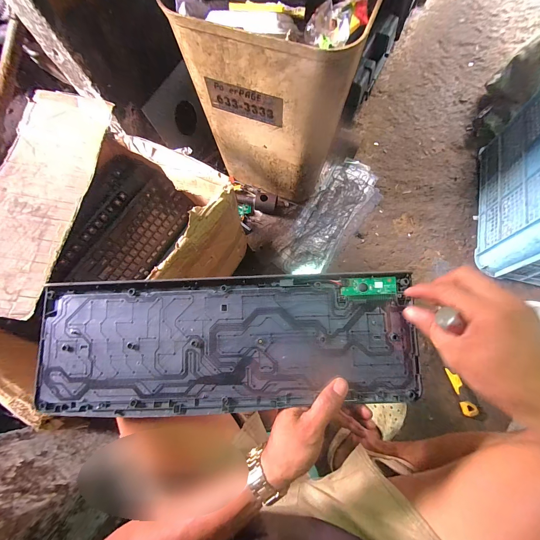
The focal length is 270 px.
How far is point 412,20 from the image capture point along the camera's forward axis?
1111 mm

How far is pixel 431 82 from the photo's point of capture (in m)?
1.03

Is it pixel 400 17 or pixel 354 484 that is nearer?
pixel 354 484

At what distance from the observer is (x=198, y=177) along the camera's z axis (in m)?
0.55

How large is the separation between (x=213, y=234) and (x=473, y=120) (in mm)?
1060

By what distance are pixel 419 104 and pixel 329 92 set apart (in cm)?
74.0

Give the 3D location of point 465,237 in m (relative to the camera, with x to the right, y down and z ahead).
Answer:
(0.629, -0.105, 0.859)

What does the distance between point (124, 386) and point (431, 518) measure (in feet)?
1.38

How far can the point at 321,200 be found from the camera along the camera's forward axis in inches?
35.52

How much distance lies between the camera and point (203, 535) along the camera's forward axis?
282mm

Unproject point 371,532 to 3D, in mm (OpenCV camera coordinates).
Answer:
(133, 346, 353)

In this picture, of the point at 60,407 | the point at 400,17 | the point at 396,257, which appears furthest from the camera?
the point at 400,17

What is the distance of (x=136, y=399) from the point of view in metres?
0.30

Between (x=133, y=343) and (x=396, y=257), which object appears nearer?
(x=133, y=343)

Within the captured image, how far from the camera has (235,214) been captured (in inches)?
21.94

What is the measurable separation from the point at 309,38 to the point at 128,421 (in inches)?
25.64

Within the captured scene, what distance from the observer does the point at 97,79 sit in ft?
1.93

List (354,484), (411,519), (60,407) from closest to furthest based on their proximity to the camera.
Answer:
(60,407) → (411,519) → (354,484)

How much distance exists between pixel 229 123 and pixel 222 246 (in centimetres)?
31.1

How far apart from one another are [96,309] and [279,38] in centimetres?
47.7

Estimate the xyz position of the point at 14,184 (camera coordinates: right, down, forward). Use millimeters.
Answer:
(-477, -160, 499)

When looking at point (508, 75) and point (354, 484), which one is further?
point (508, 75)

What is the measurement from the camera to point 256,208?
871 millimetres
